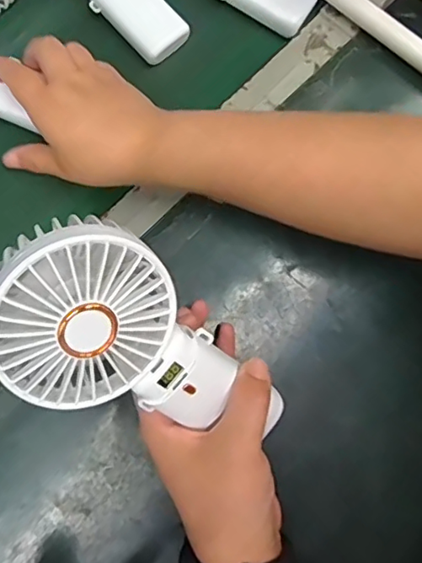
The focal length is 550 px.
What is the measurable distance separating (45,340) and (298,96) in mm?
294

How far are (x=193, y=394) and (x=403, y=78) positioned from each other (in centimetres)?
31.5

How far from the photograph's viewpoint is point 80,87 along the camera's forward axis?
0.356m

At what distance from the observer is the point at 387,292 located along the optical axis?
42.1 centimetres

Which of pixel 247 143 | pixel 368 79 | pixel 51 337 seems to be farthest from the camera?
pixel 368 79

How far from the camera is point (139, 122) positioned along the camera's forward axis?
34.7 centimetres

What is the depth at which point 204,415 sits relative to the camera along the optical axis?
1.017 feet

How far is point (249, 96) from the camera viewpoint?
432 mm

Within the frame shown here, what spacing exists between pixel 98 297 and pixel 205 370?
0.082m

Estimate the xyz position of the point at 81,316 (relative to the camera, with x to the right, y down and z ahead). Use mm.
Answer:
(-60, 15, 254)

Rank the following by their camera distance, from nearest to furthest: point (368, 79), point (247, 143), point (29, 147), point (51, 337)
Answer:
1. point (51, 337)
2. point (247, 143)
3. point (29, 147)
4. point (368, 79)

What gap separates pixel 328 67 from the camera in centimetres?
43.9

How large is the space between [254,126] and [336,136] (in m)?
0.049

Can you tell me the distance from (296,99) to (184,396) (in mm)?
257

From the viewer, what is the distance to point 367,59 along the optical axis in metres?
0.447

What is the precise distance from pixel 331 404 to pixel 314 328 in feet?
0.159

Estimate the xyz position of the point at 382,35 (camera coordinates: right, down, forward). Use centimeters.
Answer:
(14.1, -20.2, 44.3)

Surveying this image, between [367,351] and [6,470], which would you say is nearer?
[6,470]

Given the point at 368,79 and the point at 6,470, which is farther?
the point at 368,79

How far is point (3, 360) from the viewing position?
0.799 feet

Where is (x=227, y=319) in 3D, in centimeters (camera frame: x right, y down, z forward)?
(1.0, 2.3, 39.4)

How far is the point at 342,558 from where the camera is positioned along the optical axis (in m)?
0.366

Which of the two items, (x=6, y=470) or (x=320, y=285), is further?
(x=320, y=285)
